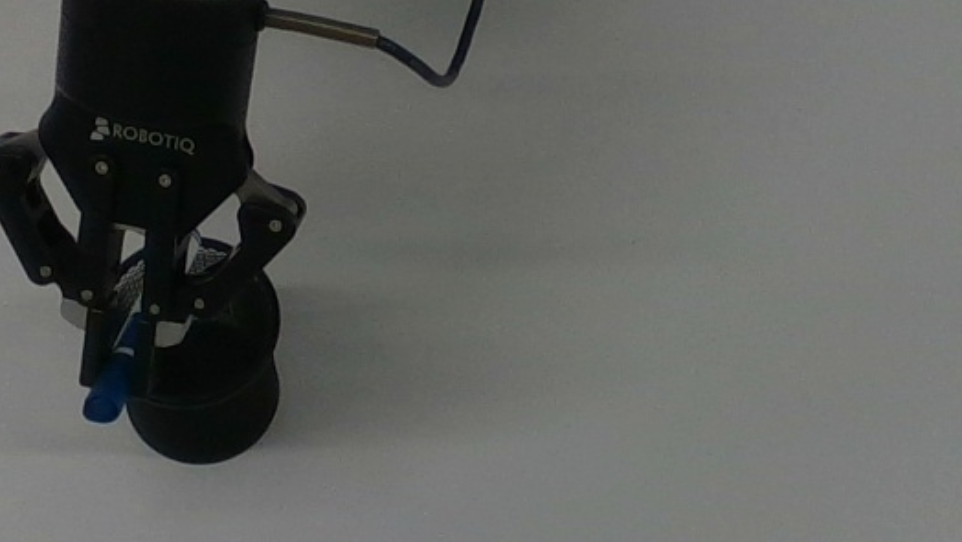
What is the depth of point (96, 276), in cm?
65.4
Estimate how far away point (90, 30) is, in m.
0.595
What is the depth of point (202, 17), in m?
0.590
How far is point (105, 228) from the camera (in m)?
0.641
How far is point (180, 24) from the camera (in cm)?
58.8
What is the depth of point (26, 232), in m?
0.650
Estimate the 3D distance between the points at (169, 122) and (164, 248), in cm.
6.0
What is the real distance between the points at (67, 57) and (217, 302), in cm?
11.4
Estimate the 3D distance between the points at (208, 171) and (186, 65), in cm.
5.2
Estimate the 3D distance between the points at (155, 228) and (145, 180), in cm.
1.9
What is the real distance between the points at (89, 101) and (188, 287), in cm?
9.4
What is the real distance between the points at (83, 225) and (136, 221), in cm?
2.1
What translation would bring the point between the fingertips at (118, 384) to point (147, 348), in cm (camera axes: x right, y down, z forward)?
1.5, -1.6, -2.1
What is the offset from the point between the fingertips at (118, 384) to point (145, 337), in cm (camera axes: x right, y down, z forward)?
1.5, -2.1, -2.2
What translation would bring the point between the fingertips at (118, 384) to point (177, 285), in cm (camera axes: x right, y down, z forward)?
2.8, -4.2, -2.4
